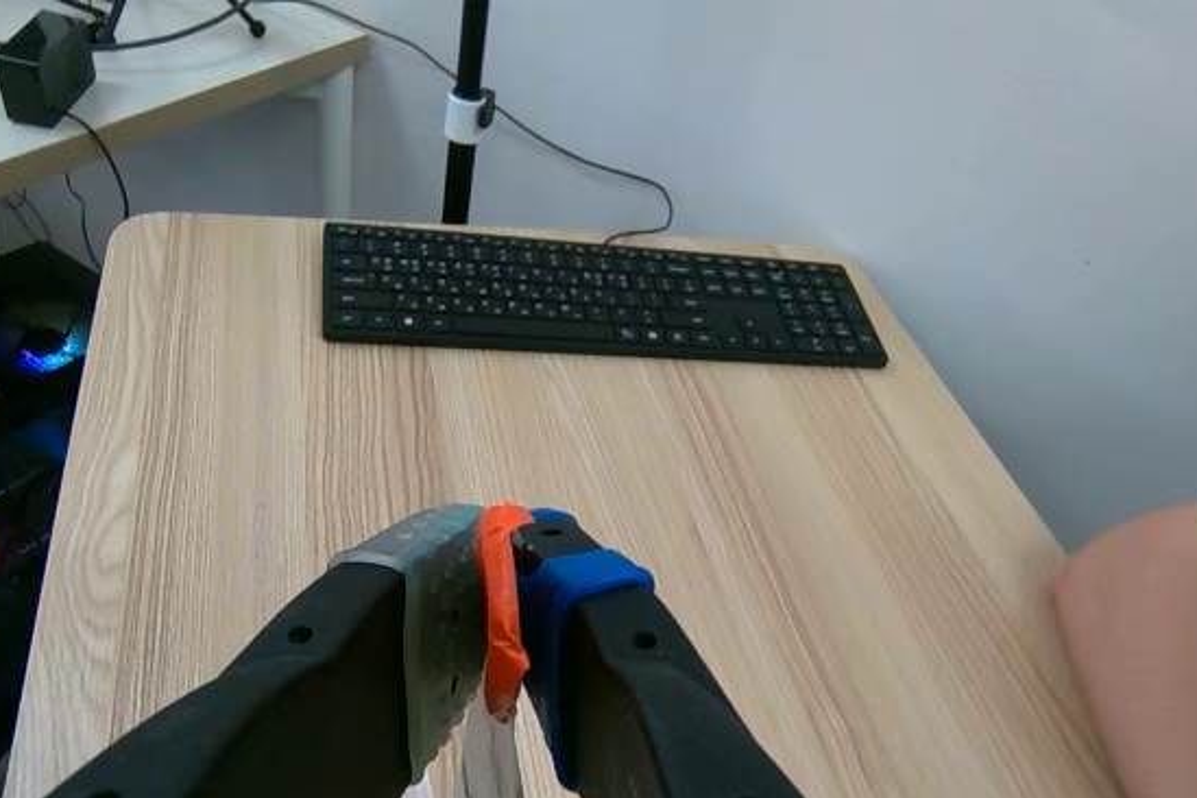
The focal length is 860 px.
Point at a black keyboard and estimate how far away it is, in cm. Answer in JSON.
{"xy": [443, 288], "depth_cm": 58.7}
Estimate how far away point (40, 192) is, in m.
0.993
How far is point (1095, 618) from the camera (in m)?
0.472
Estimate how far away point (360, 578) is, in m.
0.101
